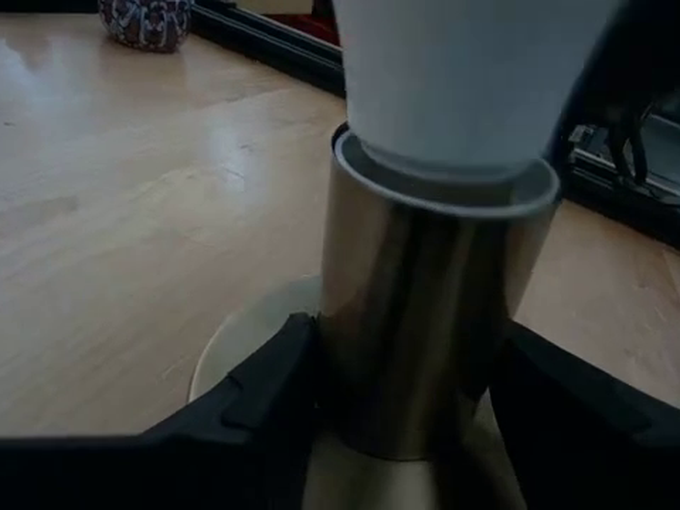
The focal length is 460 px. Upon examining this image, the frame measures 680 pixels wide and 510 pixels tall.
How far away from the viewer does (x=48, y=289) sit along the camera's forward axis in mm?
144

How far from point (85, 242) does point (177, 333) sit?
0.173 feet

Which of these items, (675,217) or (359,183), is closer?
(359,183)

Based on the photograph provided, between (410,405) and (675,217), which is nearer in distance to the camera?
(410,405)

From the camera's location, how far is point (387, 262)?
0.247ft

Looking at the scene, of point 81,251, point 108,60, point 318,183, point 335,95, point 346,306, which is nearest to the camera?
point 346,306

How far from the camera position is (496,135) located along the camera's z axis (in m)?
0.07

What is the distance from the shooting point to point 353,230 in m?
0.08

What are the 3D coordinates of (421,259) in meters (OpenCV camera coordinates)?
(0.013, 0.001, 0.073)

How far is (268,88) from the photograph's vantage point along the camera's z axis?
0.35 m

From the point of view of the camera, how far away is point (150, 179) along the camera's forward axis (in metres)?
0.21

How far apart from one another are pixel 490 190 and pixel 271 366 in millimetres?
46

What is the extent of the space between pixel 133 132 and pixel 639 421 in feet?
0.81

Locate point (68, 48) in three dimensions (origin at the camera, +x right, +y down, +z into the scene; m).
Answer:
(-0.175, -0.133, 0.302)

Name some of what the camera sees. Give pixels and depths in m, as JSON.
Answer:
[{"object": "brushed-metal socket", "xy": [421, 333], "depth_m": 0.081}]

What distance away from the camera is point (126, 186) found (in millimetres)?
199

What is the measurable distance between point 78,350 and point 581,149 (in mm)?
377

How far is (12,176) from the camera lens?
18.3cm
